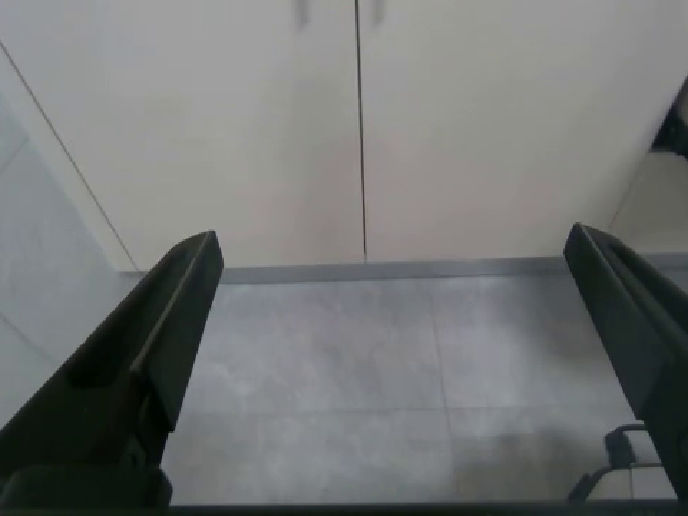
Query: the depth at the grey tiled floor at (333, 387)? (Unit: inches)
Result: The grey tiled floor at (333, 387) has a depth from the camera of 32.2 in.
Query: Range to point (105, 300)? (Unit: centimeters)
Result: Relative to the camera, point (105, 300) sits at a depth of 77.7 cm.
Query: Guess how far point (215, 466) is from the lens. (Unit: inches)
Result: Seen from the camera, point (215, 466) lies at a depth of 28.8 in.
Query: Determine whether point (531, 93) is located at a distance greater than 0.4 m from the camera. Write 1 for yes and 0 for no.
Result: 1
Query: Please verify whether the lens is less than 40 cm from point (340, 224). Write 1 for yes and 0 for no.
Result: 0
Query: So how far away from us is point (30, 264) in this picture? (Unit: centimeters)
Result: Point (30, 264) is at a depth of 60.2 cm.
